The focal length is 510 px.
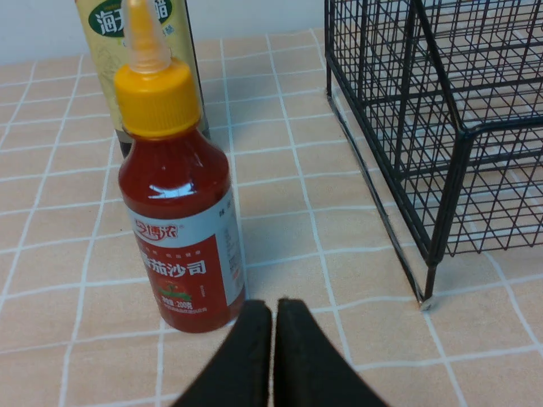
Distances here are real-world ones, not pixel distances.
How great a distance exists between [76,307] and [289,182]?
16.3 cm

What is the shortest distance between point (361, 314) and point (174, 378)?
0.105 m

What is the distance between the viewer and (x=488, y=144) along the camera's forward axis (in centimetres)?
37.6

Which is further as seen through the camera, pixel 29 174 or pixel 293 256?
pixel 29 174

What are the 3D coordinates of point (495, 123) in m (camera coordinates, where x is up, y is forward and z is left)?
(0.031, 0.201, -0.087)

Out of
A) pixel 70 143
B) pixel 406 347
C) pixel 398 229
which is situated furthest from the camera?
pixel 70 143

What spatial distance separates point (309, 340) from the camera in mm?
94

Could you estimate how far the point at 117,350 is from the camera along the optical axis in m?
0.269

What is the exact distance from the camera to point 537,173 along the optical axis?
36.0 cm

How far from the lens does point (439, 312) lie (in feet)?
0.919

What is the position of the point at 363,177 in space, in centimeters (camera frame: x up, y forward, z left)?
(1.9, 36.7, -6.6)

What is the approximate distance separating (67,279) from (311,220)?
6.17 inches

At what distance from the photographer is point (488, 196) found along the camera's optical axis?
345 millimetres

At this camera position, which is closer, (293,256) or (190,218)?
(190,218)

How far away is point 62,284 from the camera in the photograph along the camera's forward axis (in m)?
0.304

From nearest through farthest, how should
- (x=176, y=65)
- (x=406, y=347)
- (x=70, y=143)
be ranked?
(x=176, y=65) < (x=406, y=347) < (x=70, y=143)

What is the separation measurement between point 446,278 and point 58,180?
0.912 ft

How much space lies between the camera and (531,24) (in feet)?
1.745

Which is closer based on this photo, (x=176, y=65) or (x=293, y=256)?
(x=176, y=65)

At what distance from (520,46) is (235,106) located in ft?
0.887

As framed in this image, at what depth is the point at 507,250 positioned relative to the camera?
311 mm

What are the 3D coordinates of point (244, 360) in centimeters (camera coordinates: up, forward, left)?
(-2.7, 8.6, 0.5)

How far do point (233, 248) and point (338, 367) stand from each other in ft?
0.539
